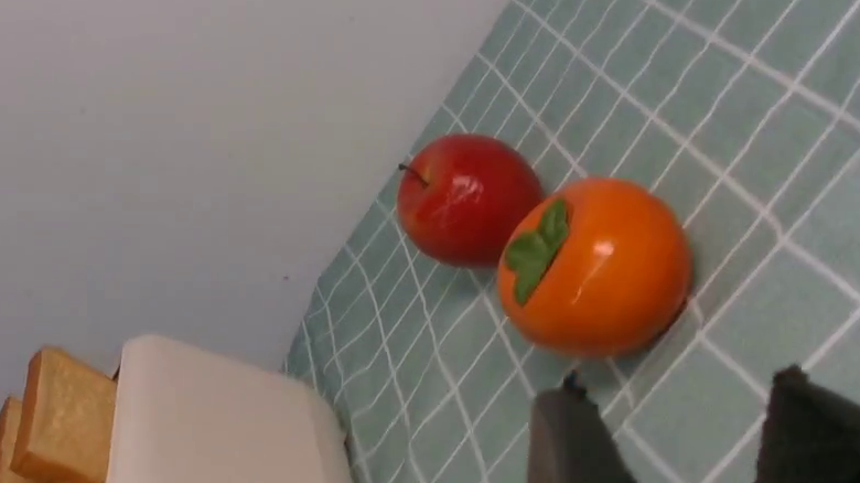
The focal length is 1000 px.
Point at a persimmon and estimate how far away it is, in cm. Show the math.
Location: (594, 269)
Endpoints: (515, 325), (675, 218)
Apparent span = sqrt((675 - 515)^2 + (325 - 218)^2) = 192 px
True span: about 8.1 cm
Depth = focal length * true span / apparent span = 1000 * 8.1 / 192 = 42.2 cm
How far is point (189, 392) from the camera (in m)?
0.617
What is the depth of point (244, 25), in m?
0.781
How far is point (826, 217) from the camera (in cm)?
36.5
